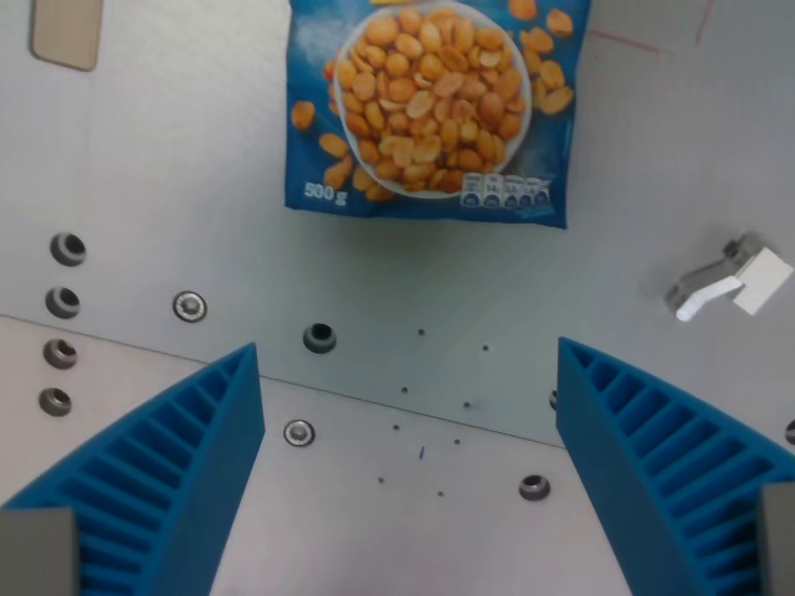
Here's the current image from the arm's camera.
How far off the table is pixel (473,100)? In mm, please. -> 25
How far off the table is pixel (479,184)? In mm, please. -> 28
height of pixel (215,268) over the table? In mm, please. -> 0
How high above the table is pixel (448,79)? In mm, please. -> 28
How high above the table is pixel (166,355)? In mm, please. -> 0
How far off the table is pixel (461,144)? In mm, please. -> 21
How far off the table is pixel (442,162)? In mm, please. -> 21
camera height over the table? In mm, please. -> 367
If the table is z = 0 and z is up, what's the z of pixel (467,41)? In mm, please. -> 33
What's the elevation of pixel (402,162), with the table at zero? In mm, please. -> 20
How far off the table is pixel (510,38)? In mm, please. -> 35
